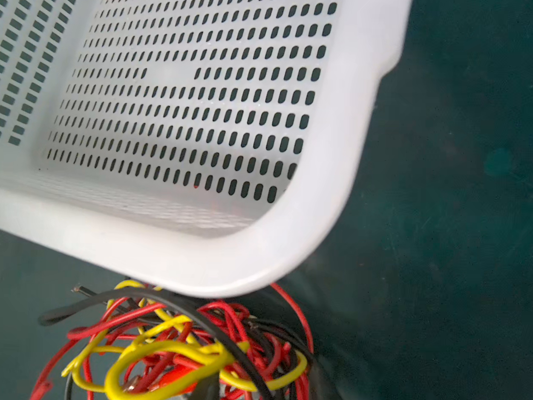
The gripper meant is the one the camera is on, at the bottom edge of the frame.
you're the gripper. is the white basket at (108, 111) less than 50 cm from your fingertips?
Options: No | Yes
Yes
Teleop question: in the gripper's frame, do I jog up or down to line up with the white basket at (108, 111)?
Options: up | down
up
